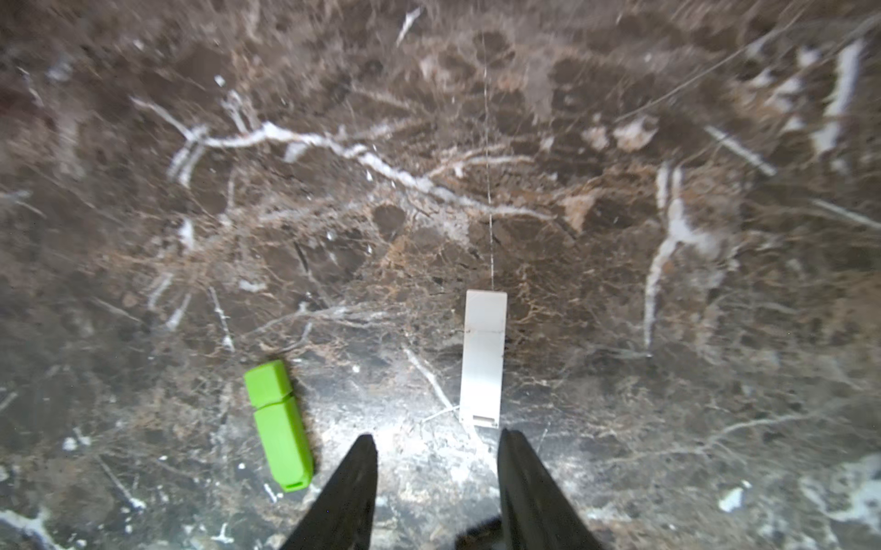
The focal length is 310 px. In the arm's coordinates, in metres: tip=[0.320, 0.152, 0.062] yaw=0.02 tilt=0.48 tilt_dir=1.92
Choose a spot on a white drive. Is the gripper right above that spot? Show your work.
White drive: pixel (483, 358)
Going straight down, the gripper lands at: (457, 393)
Gap right in the image ≈ 0.012 m
Gap up in the image ≈ 0.015 m
Image right, in the arm's axes = (cos(yaw), sin(yaw)) = (cos(0.02), sin(0.02)) = (1.000, 0.020)
Image up, in the arm's axes = (-sin(yaw), cos(yaw)) = (-0.020, 1.000)
Move = gap right × image right + gap up × image up = 0.012 × (1.000, 0.020) + 0.015 × (-0.020, 1.000) = (0.012, 0.015) m
New position = tip + move = (0.320, 0.152) + (0.012, 0.015) = (0.332, 0.167) m
Length of the move = √(0.012² + 0.015²) = 0.019 m
Lined up (within 0.02 m)? 0.019 < 0.02, so yes
